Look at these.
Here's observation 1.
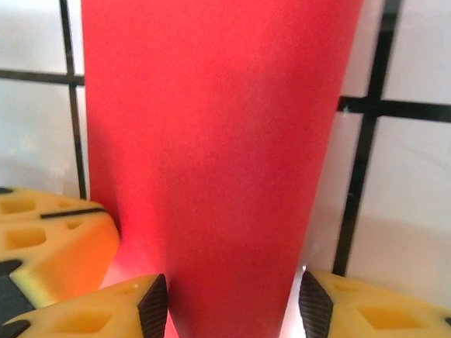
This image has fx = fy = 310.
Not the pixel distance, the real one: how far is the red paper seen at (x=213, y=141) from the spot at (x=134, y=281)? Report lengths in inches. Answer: The vector from the red paper seen at (x=213, y=141) to the spot at (x=134, y=281) has a length of 1.7 inches.
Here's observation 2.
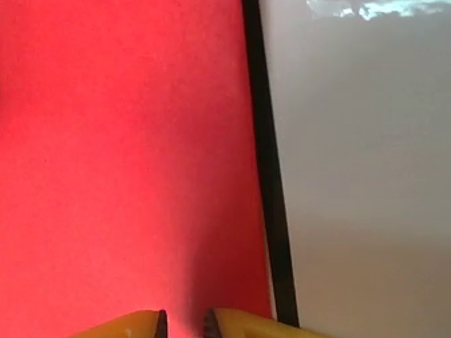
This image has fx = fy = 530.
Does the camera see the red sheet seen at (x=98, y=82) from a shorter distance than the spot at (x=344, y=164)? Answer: No.
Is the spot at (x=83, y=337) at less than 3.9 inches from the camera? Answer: Yes.
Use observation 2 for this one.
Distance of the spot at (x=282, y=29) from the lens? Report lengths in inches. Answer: The distance from the camera to the spot at (x=282, y=29) is 2.7 inches.
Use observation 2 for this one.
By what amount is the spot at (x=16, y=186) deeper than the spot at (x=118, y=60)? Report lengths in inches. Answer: Along the optical axis, the spot at (x=16, y=186) is offset behind the spot at (x=118, y=60) by 1.3 inches.
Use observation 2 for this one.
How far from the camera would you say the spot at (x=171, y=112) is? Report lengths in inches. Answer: The spot at (x=171, y=112) has a depth from the camera of 3.2 inches.
